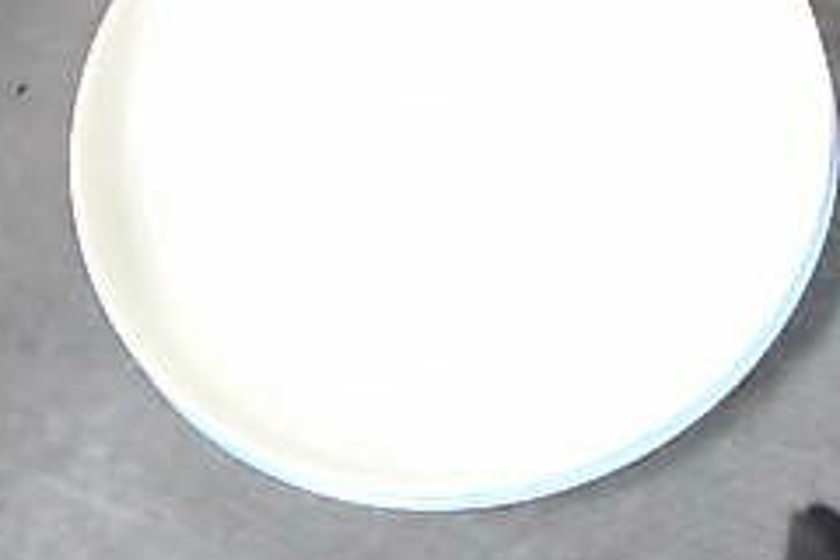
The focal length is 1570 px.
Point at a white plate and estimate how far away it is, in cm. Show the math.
Pixel: (456, 148)
Opposite edges: (71, 152), (838, 152)
Size in pixels = 838 - 71 = 767 px
Real size: about 21.0 cm
Depth = focal length * real size / size in pixels = 1570 * 21.0 / 767 = 43.0 cm
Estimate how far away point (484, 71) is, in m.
0.450
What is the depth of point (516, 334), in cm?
41.3
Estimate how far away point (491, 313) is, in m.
0.417
